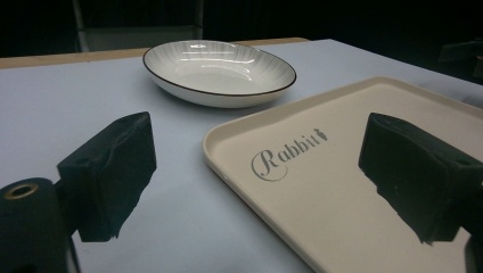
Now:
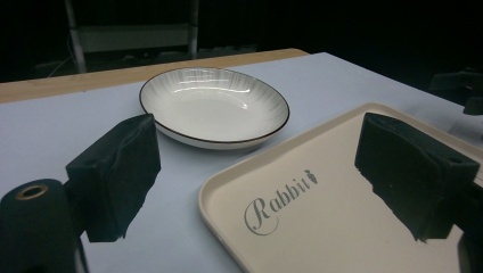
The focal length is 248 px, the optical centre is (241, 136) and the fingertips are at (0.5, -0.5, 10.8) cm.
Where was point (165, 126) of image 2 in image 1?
[167, 80]
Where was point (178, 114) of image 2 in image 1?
[182, 80]
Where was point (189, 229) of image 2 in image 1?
[194, 174]
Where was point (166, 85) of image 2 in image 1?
[170, 54]
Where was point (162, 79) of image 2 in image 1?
[166, 48]
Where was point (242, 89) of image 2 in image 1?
[247, 60]
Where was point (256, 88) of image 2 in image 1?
[262, 59]
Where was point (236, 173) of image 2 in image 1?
[242, 128]
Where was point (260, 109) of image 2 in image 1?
[266, 78]
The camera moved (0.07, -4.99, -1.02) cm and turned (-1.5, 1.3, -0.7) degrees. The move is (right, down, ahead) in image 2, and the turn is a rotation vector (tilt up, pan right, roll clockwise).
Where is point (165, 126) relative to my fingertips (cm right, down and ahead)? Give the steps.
Match in image 1: (167, 80)
Lens distortion: small
Corrected for the turn = (167, 80) rotated by (1.5, -1.3, 0.7) degrees = (161, 72)
Parallax in y = 72 - 126 = -54 px
Pixels from centre = 72 - 136 = -64 px
Depth = (focal length * move down - pixels from centre * move ahead) / parallax = (248 * (-4.99) - (-64) * (-1.02)) / (-54) = (-1237.52 - 65.28) / (-54) = -1302.8 / (-54) = 24.1 cm
Right of the camera = (x - centre x) * depth / focal length = (165 - 241) * 24.1 / 248 = -7.4 cm
Down from the camera = (y - centre y) * depth / focal length = (126 - 136) * 24.1 / 248 = -1.0 cm
From the fingertips = (right, down, depth) - fingertips = (-7.4, -1.0, 24.1) - (0.5, -0.5, 10.8) = (-7.9, -0.5, 13.3) cm
Is that point where the fingertips would close? no
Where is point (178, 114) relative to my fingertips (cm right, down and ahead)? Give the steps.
Match in image 1: (182, 80)
Lens distortion: small
Corrected for the turn = (182, 80) rotated by (1.5, -1.3, 0.7) degrees = (176, 72)
Parallax in y = 72 - 114 = -42 px
Pixels from centre = 72 - 136 = -64 px
Depth = (focal length * move down - pixels from centre * move ahead) / parallax = (248 * (-4.99) - (-64) * (-1.02)) / (-42) = (-1237.52 - 65.28) / (-42) = -1302.8 / (-42) = 31.0 cm
Right of the camera = (x - centre x) * depth / focal length = (178 - 241) * 31.0 / 248 = -7.9 cm
Down from the camera = (y - centre y) * depth / focal length = (114 - 136) * 31.0 / 248 = -2.8 cm
From the fingertips = (right, down, depth) - fingertips = (-7.9, -2.8, 31.0) - (0.5, -0.5, 10.8) = (-8.4, -2.3, 20.2) cm
Is that point where the fingertips would close? no
